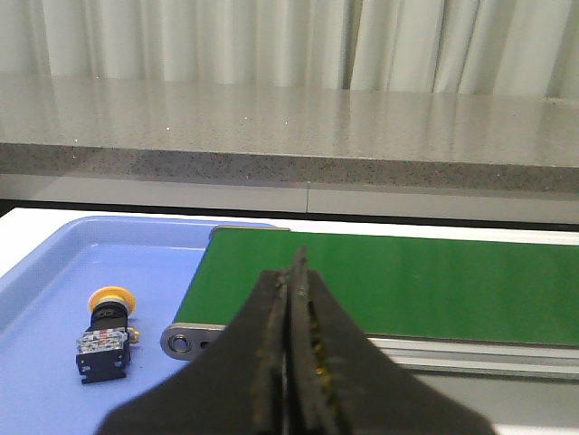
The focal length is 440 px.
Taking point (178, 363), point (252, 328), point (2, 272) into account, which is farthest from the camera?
point (2, 272)

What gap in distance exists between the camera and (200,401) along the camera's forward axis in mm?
61

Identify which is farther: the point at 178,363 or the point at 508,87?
the point at 508,87

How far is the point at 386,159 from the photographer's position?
595 mm

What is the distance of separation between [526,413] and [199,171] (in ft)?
1.49

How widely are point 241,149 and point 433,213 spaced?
0.936 feet

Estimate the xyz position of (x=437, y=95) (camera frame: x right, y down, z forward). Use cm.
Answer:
(36.7, -25.4, 111.3)

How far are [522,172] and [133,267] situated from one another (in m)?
0.50

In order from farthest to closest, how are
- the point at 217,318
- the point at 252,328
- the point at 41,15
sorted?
the point at 41,15, the point at 217,318, the point at 252,328

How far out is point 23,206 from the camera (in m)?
0.65

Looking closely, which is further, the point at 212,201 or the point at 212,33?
the point at 212,33

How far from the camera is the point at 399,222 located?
0.64 meters

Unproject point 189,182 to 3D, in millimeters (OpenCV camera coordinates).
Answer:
(-141, -21, 622)

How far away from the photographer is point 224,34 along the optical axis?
112.2 centimetres

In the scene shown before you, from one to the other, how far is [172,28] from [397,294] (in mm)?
984

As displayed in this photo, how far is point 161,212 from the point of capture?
2.120 feet

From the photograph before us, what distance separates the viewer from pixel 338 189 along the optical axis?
620 millimetres

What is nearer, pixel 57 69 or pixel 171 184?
pixel 171 184

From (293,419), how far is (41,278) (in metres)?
0.45

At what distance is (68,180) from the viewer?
2.056 feet

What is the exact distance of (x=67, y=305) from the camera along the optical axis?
0.43 m

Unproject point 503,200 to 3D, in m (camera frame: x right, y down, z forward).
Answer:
(0.293, 0.005, 0.613)

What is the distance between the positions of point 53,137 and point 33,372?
37.8cm
